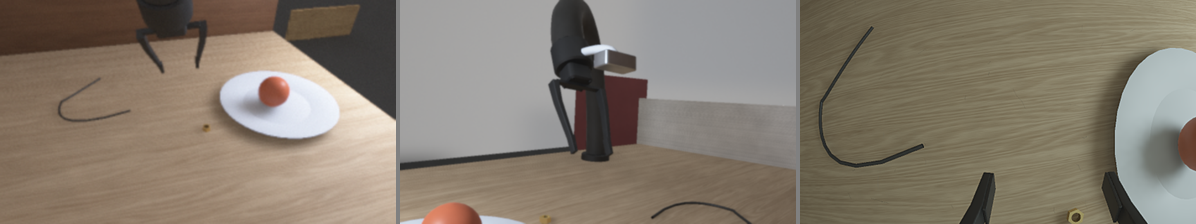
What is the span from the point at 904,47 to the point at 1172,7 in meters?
0.406

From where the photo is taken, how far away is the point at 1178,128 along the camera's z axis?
23.2 cm

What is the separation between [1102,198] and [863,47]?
352mm

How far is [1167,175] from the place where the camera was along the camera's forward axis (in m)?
0.222

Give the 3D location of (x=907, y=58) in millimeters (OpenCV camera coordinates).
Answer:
(-110, -64, 264)

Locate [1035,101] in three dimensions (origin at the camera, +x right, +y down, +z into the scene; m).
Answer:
(0.040, -0.011, 0.249)

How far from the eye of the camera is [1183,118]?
235mm

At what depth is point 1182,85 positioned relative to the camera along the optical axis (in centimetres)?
24.2

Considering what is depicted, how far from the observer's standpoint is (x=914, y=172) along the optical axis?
23.9 centimetres

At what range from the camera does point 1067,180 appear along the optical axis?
232mm

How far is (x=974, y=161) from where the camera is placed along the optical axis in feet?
0.784

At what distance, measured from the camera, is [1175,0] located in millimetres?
275

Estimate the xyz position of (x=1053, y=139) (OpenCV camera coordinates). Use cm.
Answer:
(5.9, 3.0, 24.0)

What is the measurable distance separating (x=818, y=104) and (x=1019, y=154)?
28.3cm

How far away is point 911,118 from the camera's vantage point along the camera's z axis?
0.819ft
